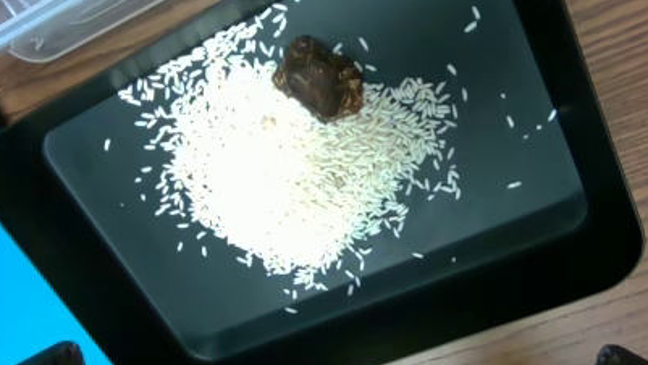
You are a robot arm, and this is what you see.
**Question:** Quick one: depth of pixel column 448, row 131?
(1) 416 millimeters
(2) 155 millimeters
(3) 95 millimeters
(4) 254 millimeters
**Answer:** 4

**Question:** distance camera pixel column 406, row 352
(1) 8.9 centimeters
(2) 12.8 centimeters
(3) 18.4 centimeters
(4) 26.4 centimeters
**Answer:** 4

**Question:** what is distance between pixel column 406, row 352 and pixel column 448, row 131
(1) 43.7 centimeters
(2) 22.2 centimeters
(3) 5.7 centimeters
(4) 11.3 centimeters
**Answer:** 4

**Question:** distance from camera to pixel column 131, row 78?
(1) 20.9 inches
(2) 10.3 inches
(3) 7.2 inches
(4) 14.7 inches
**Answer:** 2

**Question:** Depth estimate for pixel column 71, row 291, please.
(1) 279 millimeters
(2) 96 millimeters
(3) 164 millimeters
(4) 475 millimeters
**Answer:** 1

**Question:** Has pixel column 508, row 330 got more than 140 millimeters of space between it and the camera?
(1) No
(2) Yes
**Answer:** 2

